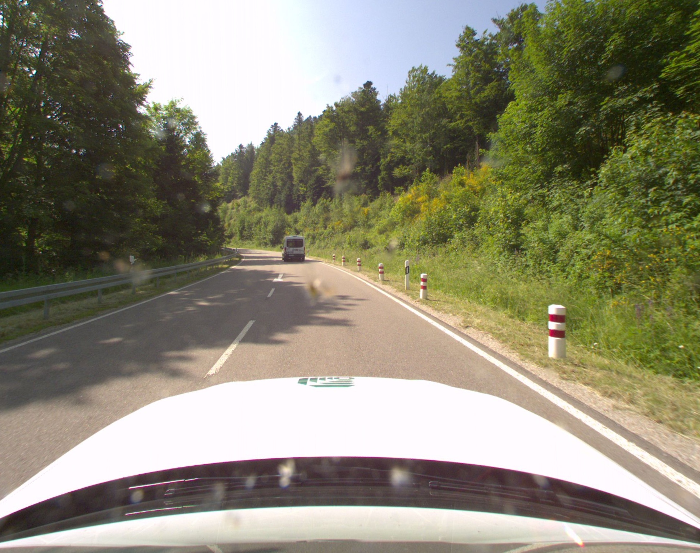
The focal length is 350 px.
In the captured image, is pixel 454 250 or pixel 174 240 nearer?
pixel 454 250

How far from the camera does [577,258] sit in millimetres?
9551

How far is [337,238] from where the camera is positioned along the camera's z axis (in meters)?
52.8

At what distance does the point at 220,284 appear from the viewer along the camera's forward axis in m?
14.4

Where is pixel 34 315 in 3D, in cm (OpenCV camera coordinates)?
(-747, 92, 774)

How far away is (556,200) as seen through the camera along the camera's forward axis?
13.1 metres

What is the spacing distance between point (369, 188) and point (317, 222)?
13.4 metres

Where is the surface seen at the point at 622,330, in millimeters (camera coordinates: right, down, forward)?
(4261, 818, 6012)

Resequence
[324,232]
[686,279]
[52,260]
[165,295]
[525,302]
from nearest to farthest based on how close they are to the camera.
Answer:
[686,279], [525,302], [165,295], [52,260], [324,232]

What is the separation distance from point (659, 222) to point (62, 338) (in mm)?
11951

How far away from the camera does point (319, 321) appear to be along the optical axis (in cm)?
716

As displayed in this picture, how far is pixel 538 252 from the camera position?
10.5 m

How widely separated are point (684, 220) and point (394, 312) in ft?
19.4

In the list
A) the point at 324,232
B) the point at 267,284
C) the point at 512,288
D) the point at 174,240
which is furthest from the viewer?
the point at 324,232

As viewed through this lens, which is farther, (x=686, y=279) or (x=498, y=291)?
(x=498, y=291)

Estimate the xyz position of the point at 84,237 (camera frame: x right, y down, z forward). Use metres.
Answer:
(-19.27, -2.76, 23.52)

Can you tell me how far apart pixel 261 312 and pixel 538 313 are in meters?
6.05

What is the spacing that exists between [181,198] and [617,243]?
38.5 m

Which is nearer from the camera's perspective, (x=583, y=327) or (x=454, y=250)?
(x=583, y=327)

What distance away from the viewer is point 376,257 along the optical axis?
2564 centimetres

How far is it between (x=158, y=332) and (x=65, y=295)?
11.2ft

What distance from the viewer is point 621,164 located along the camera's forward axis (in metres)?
8.85

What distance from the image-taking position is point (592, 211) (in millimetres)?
10295
